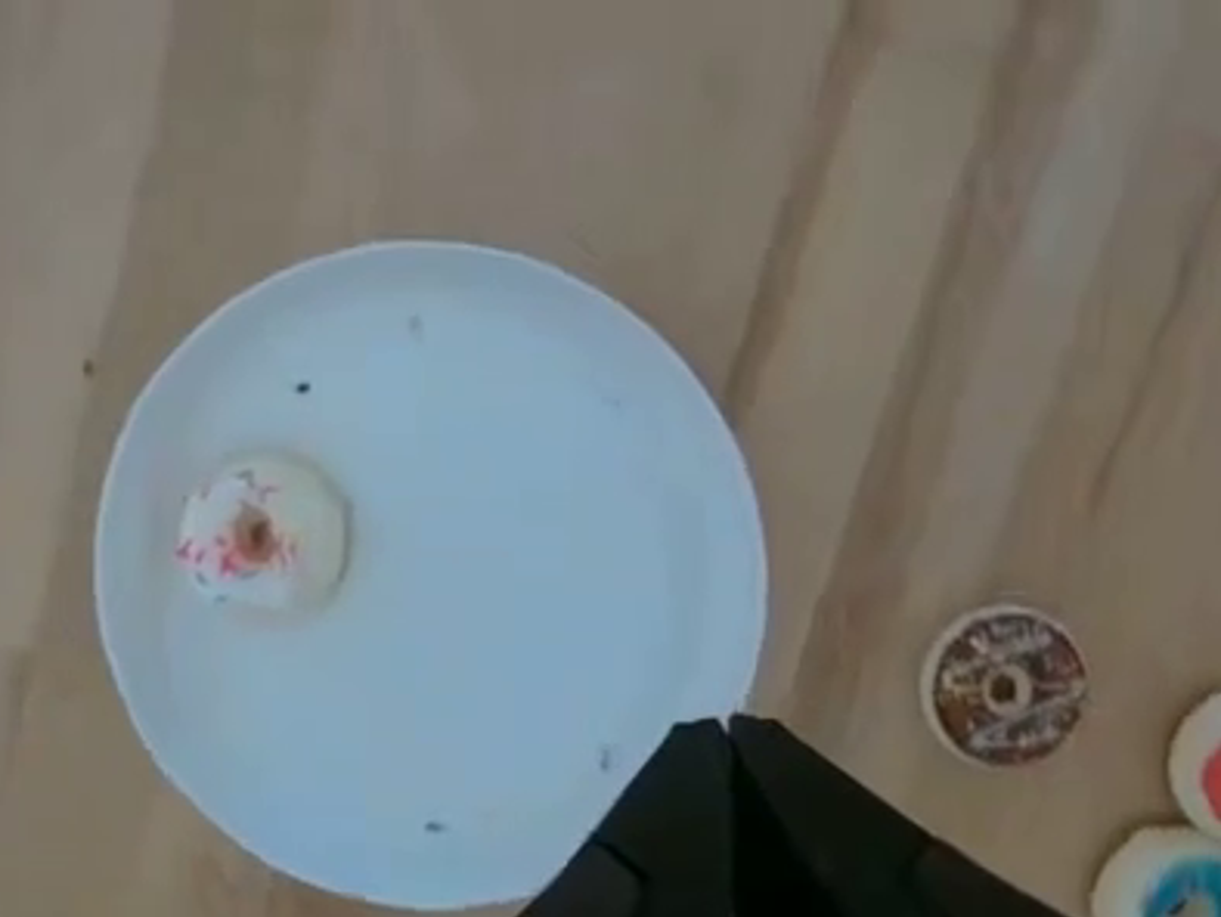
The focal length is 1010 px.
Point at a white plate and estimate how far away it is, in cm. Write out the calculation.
Position in the image: (550, 466)
Edges: (175, 786), (661, 339)
Span in the image = sqrt((661 - 175)^2 + (786 - 339)^2) = 660 px
Real span ≈ 20.0 cm
Distance = focal length * real span / span in the image = 1010 * 20.0 / 660 = 30.6 cm
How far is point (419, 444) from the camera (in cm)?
30.3
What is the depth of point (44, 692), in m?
0.325
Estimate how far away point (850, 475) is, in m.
0.304
